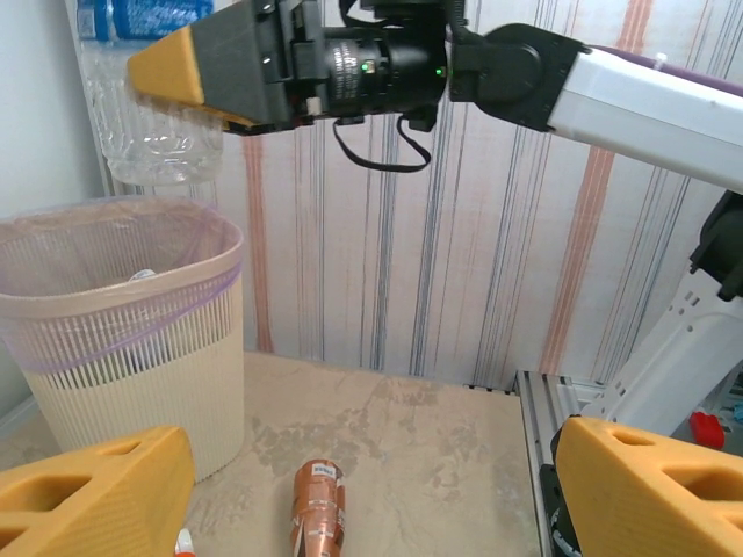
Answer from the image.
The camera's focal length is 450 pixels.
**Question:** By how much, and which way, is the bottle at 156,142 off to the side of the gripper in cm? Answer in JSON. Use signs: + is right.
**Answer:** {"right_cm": -12.0}

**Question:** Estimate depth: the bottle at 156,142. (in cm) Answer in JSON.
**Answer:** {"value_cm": 25.1}

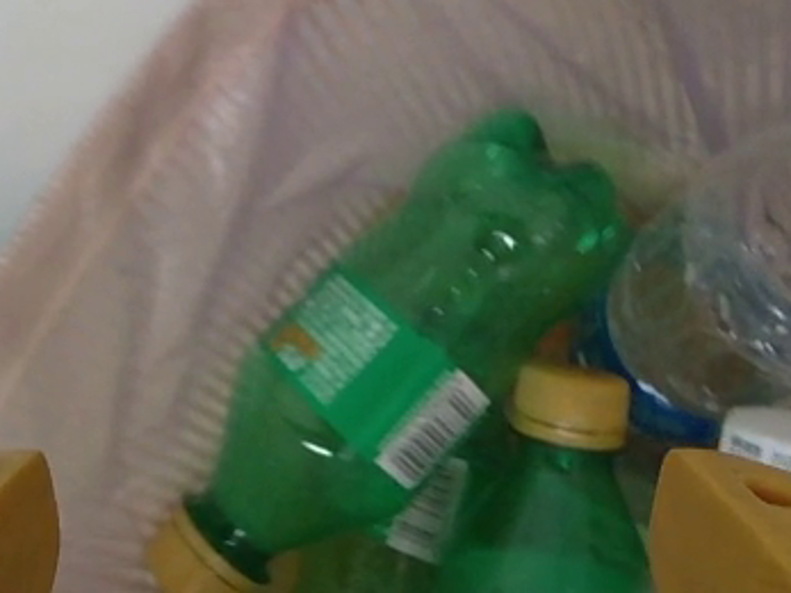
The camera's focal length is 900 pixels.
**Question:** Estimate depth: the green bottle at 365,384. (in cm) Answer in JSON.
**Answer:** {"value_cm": 22.4}

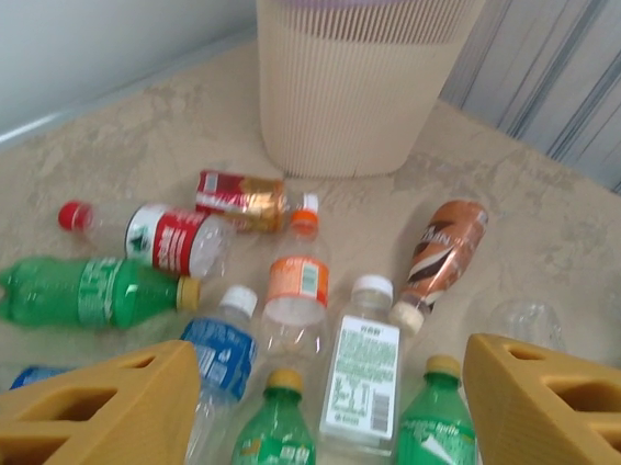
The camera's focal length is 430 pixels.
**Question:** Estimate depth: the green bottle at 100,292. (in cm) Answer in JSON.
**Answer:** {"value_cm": 34.7}

